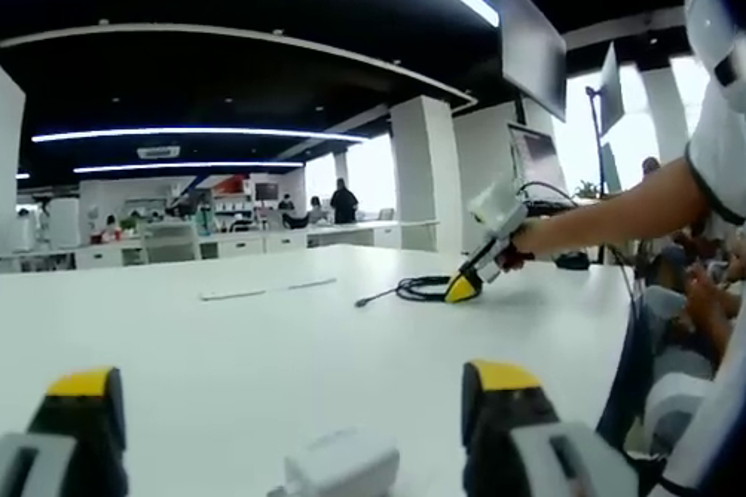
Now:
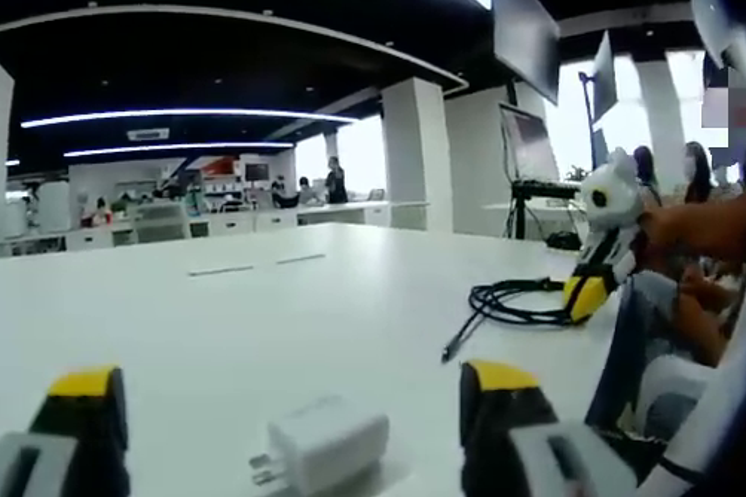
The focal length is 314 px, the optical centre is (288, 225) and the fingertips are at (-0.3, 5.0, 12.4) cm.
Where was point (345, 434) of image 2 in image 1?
[358, 467]
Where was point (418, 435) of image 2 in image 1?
[426, 463]
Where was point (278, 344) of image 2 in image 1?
[290, 372]
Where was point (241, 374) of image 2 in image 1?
[254, 402]
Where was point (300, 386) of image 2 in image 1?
[313, 415]
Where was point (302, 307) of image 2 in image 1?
[314, 333]
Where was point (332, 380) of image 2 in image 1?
[345, 412]
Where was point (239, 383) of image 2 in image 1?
[252, 411]
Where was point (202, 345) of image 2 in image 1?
[214, 372]
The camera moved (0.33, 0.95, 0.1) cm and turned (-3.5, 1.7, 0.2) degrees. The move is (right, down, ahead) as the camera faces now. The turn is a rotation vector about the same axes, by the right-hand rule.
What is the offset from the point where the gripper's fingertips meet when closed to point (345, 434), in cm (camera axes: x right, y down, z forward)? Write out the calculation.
In image 1: (358, 467)
Lens distortion: too large to triangulate
Depth ~ 10.1 cm
Right of the camera ~ 2.2 cm
Down from the camera ~ 8.1 cm
Offset = (right, down, depth) - fingertips = (2.2, 8.1, 10.1) - (-0.3, 5.0, 12.4) = (2.5, 3.1, -2.3) cm
If I closed now, would that point be between the fingertips? no
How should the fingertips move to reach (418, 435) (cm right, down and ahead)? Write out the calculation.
In image 1: (426, 463)
Lens distortion: too large to triangulate
Depth ~ 13.5 cm
Right of the camera ~ 7.2 cm
Down from the camera ~ 11.7 cm
Offset = (right, down, depth) - fingertips = (7.2, 11.7, 13.5) - (-0.3, 5.0, 12.4) = (7.5, 6.7, 1.1) cm
If I closed now, would that point be between the fingertips? no
